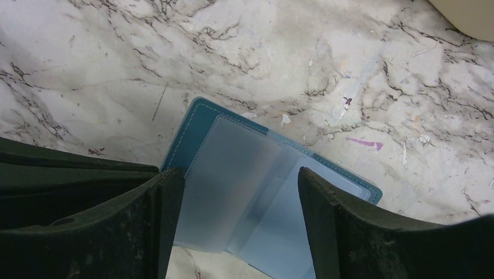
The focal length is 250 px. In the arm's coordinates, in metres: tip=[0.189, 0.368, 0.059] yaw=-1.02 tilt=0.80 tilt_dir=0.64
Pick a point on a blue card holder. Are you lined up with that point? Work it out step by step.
Blue card holder: at (240, 162)
Going straight down, the gripper lands at: (241, 170)
Error right in the image ≈ 0.000 m
Error up in the image ≈ 0.005 m
Image right, in the arm's axes = (cos(yaw), sin(yaw)) = (cos(-1.02), sin(-1.02)) = (0.523, -0.852)
Image up, in the arm's axes = (-sin(yaw), cos(yaw)) = (0.852, 0.523)
Move = error right * image right + error up * image up = 0.000 * (0.523, -0.852) + 0.005 * (0.852, 0.523) = (0.004, 0.003) m
Target = tip + move = (0.189, 0.368) + (0.004, 0.003) = (0.193, 0.371) m
Distance to move = sqrt(0.004^2 + 0.003^2) = 0.005 m
Lined up (within 0.02 m)? 0.005 < 0.02, so yes
